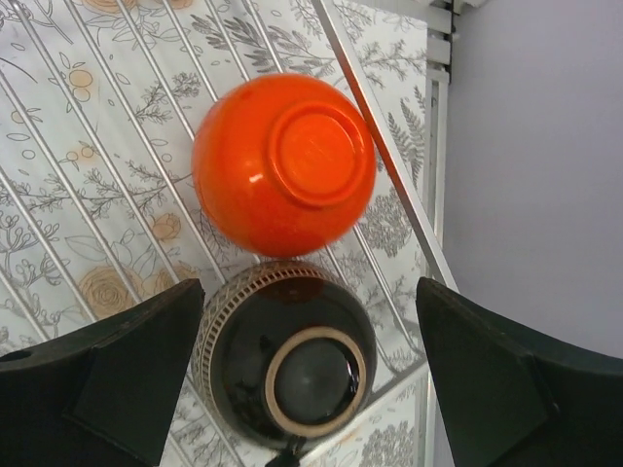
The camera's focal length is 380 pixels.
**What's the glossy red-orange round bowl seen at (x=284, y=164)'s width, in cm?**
Roughly 9.7 centimetres.

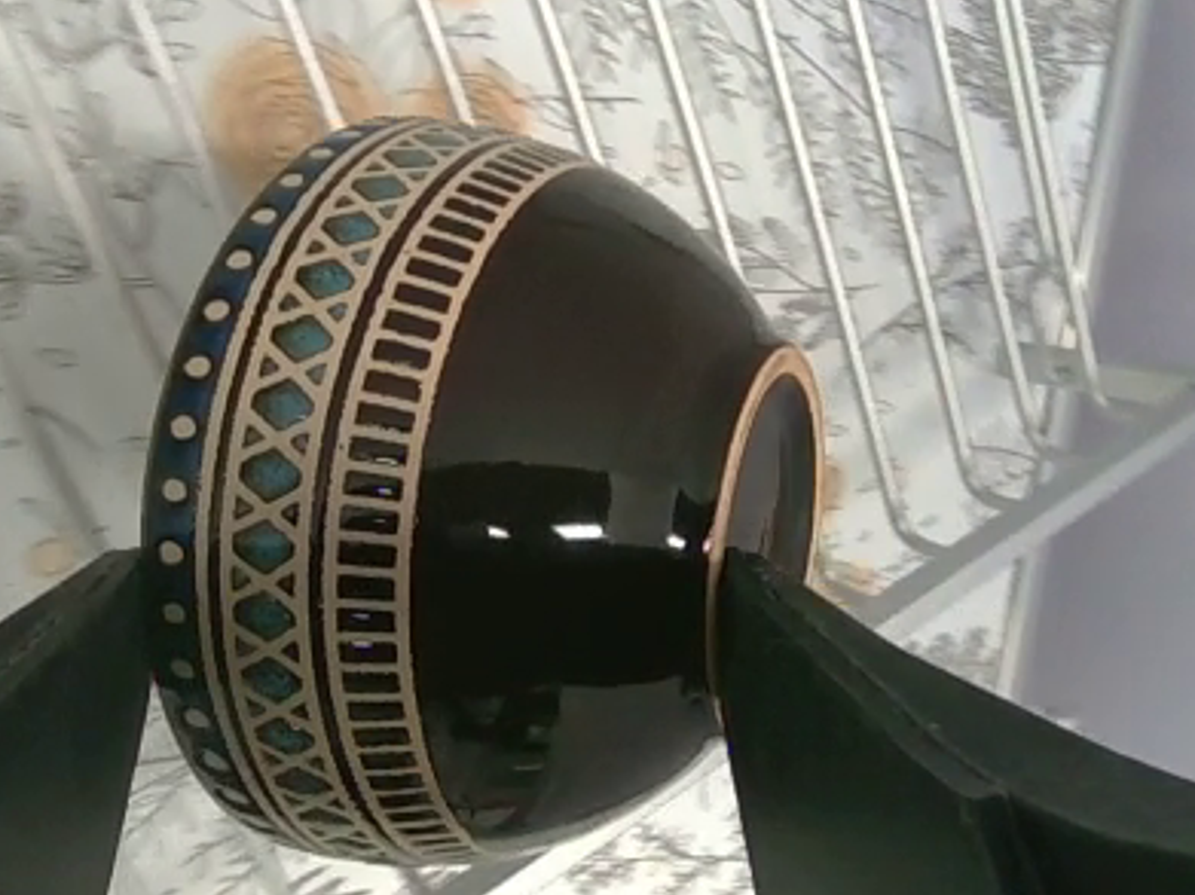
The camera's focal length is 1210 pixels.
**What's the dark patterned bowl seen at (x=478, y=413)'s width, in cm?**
Roughly 6.6 centimetres.

